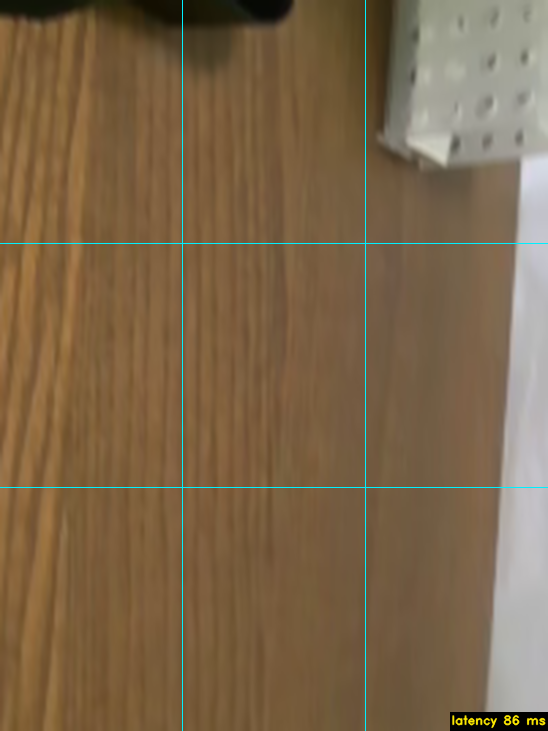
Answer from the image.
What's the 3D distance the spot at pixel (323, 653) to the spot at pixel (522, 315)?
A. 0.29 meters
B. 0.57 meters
A

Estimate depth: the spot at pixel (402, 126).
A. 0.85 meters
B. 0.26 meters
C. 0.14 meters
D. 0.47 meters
D

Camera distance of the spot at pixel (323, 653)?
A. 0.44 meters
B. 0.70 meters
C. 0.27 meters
A

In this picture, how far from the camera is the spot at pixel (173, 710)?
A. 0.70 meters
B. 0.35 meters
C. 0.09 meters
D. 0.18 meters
B

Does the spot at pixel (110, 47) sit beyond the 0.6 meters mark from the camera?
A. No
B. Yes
A

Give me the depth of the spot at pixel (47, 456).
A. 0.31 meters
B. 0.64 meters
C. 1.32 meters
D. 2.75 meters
A

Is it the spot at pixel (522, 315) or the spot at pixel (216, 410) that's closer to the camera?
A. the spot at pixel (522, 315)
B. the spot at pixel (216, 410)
B

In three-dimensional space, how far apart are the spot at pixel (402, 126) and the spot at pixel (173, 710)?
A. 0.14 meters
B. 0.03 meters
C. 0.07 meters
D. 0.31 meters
D

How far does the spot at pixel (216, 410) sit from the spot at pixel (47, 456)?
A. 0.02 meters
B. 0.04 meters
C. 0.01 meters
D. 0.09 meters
D

